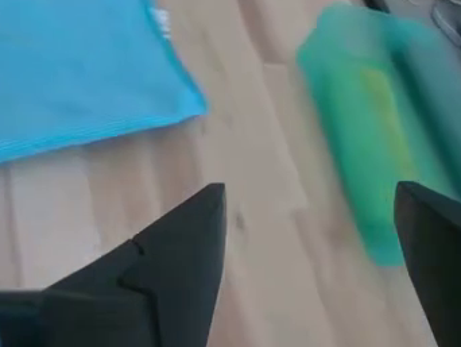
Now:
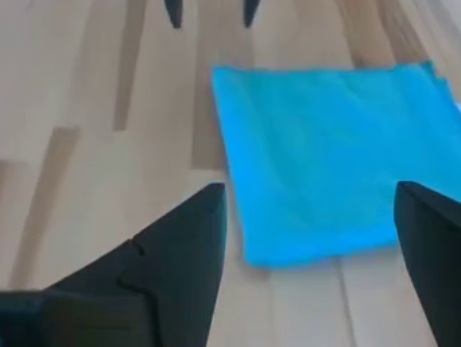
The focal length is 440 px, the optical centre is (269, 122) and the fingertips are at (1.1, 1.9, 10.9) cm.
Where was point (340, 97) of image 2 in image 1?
out of view
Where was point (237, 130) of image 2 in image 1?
out of view
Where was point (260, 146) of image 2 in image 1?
out of view
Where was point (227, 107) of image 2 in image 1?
out of view
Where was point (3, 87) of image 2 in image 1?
out of view
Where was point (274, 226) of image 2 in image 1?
out of view
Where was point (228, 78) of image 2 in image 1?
out of view
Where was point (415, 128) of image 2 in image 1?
[106, 35]
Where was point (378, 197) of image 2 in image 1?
[55, 108]
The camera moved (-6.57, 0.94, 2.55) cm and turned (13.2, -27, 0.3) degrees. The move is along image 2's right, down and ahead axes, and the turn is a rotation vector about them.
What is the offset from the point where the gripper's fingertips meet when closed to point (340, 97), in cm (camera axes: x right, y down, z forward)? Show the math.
Match in image 1: out of view, so can't triangulate
Estimated depth: about 33.0 cm
Right of the camera = (x - centre x) * depth / focal length = (340 - 269) * 33.0 / 440 = 5.3 cm
Down from the camera = (y - centre y) * depth / focal length = (97 - 122) * 33.0 / 440 = -1.9 cm
From the fingertips = (right, down, depth) - fingertips = (5.3, -1.9, 33.0) - (1.1, 1.9, 10.9) = (4.2, -3.8, 22.1) cm
Between the fingers? no
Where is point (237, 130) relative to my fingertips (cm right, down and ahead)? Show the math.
Match in image 1: out of view, so can't triangulate
Estimated depth: about 29.1 cm
Right of the camera = (x - centre x) * depth / focal length = (237 - 269) * 29.1 / 440 = -2.1 cm
Down from the camera = (y - centre y) * depth / focal length = (130 - 122) * 29.1 / 440 = 0.5 cm
From the fingertips = (right, down, depth) - fingertips = (-2.1, 0.5, 29.1) - (1.1, 1.9, 10.9) = (-3.2, -1.4, 18.2) cm
Between the fingers? no
